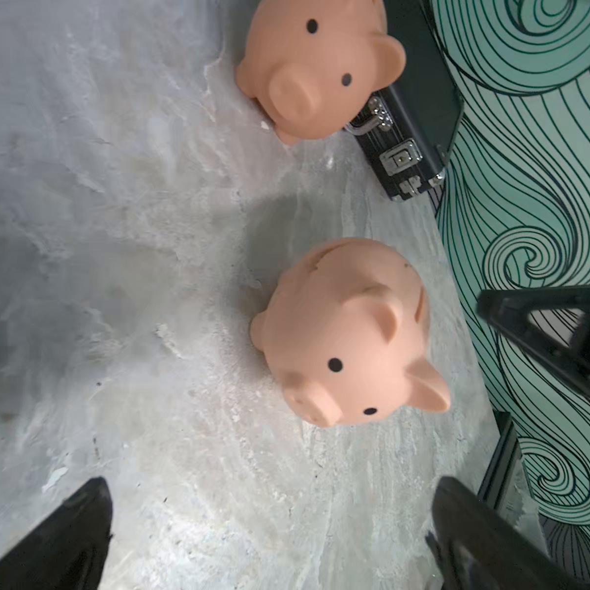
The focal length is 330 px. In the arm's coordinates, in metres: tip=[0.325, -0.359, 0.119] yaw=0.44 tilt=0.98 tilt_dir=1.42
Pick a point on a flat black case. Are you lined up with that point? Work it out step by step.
Flat black case: pixel (408, 148)
Spot straight below the gripper: (139, 451)
Gap right in the picture ≈ 0.239 m
Gap up in the picture ≈ 0.274 m
Picture right, in the arm's axes = (cos(yaw), sin(yaw)) = (cos(0.44), sin(0.44)) = (0.905, 0.426)
Picture up, in the arm's axes = (-sin(yaw), cos(yaw)) = (-0.426, 0.905)
Move = gap right * picture right + gap up * picture up = 0.239 * (0.905, 0.426) + 0.274 * (-0.426, 0.905) = (0.100, 0.350) m
Goal = tip + move = (0.325, -0.359) + (0.100, 0.350) = (0.425, -0.009) m
Length of the move = sqrt(0.100^2 + 0.350^2) = 0.364 m
Lined up (within 0.02 m)? 0.364 >= 0.02, so no
